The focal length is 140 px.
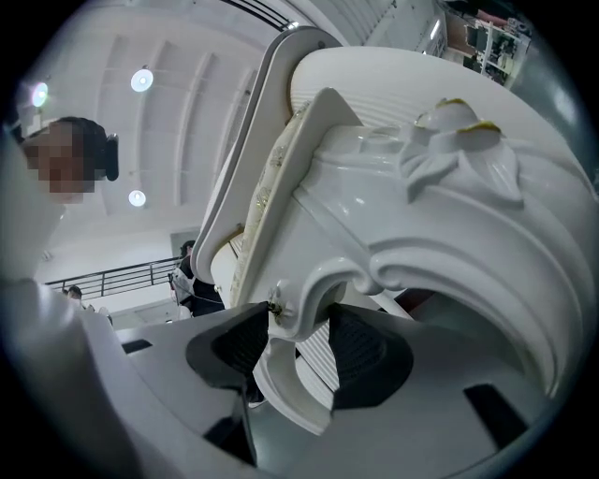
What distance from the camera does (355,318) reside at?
0.070 metres

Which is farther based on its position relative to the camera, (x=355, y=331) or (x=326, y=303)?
(x=326, y=303)

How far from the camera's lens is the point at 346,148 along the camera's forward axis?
0.060 m

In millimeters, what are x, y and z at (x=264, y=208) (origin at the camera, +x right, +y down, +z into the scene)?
(-23, -19, 90)

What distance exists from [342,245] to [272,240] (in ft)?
0.158

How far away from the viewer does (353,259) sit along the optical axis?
6.3 cm

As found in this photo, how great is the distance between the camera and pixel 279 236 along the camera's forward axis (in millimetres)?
91

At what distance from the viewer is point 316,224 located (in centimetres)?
7.3

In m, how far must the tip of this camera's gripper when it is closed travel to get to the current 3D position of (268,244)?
0.051

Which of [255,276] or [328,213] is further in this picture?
[255,276]

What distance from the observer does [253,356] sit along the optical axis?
72 mm

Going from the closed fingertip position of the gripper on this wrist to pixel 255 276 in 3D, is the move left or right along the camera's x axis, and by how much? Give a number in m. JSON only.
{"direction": "left", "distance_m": 0.028}

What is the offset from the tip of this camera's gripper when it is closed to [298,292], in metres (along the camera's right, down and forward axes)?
(0.006, -0.017, -0.019)

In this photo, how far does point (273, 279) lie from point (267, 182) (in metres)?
0.067

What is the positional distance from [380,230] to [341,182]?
2.8 centimetres

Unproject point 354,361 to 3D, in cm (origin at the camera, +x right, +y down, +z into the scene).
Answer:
(3.2, 7.3, 6.4)

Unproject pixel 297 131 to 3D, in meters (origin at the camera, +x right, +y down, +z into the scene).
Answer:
(-0.002, -0.058, 0.067)

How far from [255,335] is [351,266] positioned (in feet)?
0.246

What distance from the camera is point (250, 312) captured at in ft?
0.256

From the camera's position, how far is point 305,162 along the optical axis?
0.075 meters

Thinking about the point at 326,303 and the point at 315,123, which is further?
the point at 326,303

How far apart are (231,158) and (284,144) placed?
1.162ft

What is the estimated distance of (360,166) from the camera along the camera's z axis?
0.055 m

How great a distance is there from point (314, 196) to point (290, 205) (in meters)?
0.017
